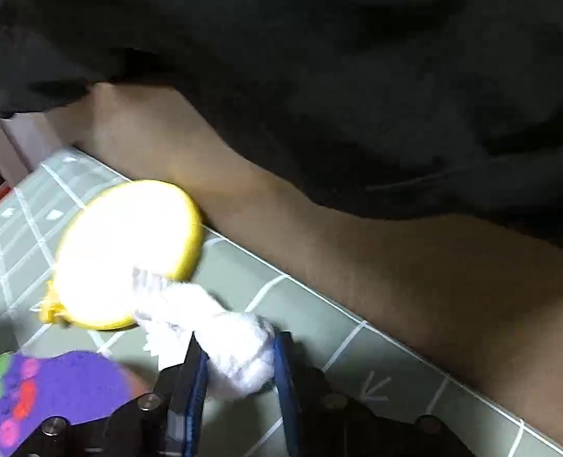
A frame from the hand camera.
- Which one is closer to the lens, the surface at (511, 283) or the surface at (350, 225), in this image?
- The surface at (511, 283).
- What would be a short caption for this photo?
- Gripper holding crumpled white material
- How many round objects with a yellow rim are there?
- One
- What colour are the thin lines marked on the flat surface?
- White
